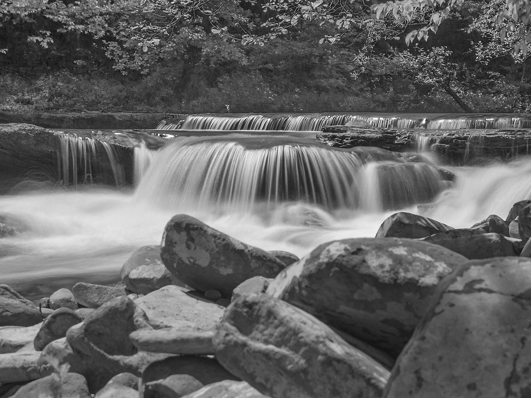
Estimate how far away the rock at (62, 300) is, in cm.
720.0
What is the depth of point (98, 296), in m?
5.040
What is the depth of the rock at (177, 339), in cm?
410.4
